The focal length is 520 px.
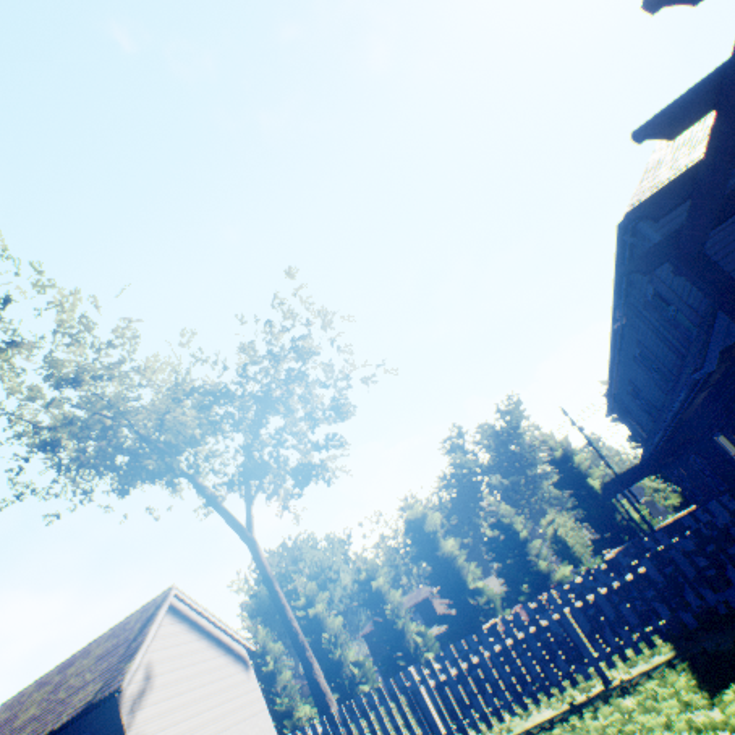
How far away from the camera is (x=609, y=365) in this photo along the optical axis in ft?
71.0

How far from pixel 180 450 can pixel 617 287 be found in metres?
21.8

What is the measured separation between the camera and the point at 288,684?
38.9m

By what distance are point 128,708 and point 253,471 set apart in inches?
489

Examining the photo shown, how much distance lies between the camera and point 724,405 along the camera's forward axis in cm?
1519

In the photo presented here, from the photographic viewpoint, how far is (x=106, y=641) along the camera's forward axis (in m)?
27.7

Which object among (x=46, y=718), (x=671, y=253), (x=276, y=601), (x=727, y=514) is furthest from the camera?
(x=46, y=718)

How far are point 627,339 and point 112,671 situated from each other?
2694 centimetres

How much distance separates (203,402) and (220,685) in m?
16.5

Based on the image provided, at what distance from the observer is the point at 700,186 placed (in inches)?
134

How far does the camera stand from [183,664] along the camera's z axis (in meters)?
26.2

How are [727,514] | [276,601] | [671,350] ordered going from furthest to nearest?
[276,601]
[671,350]
[727,514]

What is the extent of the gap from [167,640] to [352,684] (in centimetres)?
1641

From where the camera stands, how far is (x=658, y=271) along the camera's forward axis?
13.2 metres

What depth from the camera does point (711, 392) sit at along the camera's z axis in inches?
606

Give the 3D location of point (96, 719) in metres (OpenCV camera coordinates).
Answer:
(-12.43, 16.06, 21.94)

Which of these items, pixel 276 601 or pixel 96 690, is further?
pixel 96 690

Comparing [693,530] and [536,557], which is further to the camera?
[536,557]

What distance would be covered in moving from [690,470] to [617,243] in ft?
49.7

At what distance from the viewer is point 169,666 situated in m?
25.3

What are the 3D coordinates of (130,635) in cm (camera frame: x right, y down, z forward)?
(-1277, 1433, 2606)

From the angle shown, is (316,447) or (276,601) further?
(316,447)

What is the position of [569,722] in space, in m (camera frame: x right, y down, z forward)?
(2.49, 4.49, 6.61)
